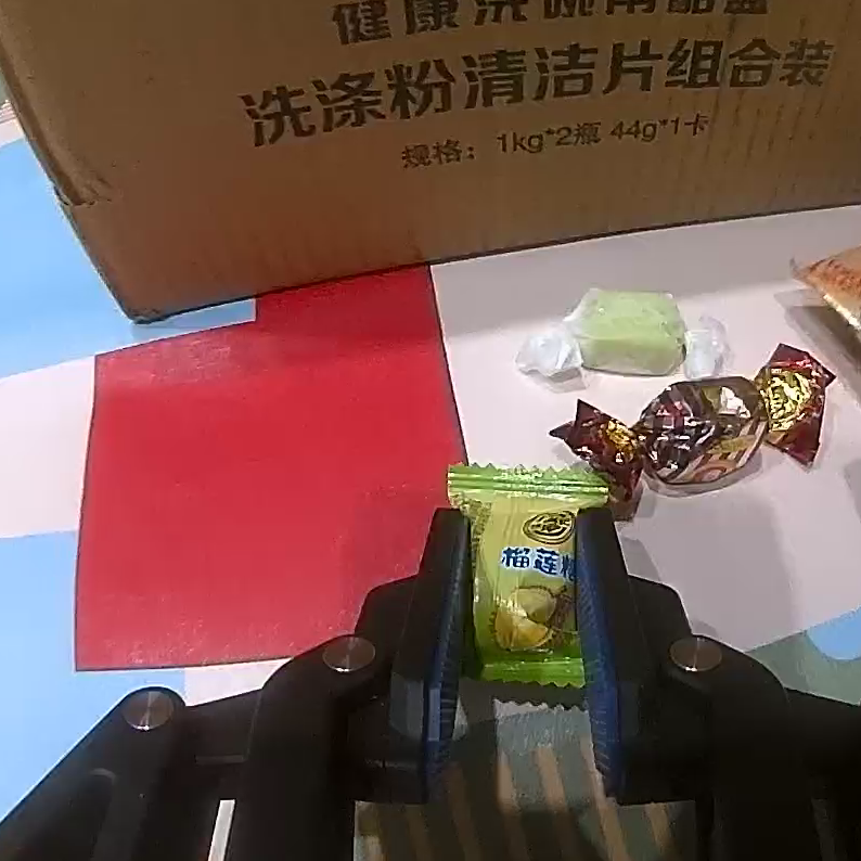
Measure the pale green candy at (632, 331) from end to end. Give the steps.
True span ≈ 2.7 cm
Endpoints: (569, 328), (685, 335)
Span in the image = √((685 - 569)² + (335 - 328)²) = 116 px
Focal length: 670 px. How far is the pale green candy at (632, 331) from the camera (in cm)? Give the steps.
Depth = focal length × true span / span in the image = 670 × 2.7 / 116 = 15.6 cm
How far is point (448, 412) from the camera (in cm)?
15.0
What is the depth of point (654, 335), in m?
0.150
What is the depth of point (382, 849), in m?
0.096
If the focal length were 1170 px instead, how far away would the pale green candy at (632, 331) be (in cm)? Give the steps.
Depth = focal length × true span / span in the image = 1170 × 2.7 / 116 = 27.2 cm
